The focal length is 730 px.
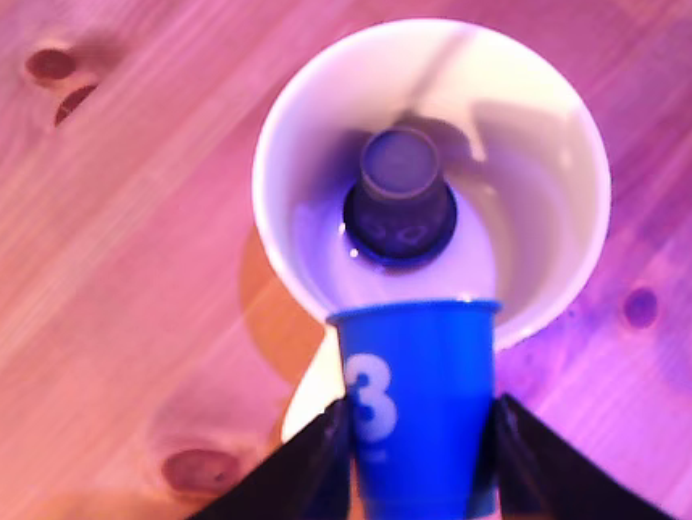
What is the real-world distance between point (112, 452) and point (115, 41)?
0.453ft

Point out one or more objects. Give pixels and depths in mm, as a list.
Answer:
- dark capsule (397, 196): 193 mm

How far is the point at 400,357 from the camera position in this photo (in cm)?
11.5

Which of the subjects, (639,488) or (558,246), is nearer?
(558,246)

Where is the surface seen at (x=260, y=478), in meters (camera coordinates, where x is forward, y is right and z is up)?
(0.099, -0.011, -0.029)

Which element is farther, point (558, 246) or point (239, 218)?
point (239, 218)

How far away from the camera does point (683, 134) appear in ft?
0.791

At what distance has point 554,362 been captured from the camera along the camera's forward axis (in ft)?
0.744

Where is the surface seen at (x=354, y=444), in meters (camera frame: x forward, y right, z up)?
(0.123, 0.001, -0.031)

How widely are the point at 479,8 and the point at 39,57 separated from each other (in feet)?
0.502

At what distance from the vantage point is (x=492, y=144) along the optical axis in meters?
0.203

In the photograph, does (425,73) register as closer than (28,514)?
Yes

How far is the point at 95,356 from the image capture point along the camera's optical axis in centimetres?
23.4

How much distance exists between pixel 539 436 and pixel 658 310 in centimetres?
14.1

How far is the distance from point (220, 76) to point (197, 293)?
7.5cm

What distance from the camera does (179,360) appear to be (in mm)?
232

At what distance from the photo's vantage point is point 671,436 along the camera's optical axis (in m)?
0.220

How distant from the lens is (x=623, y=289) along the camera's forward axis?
0.757 feet
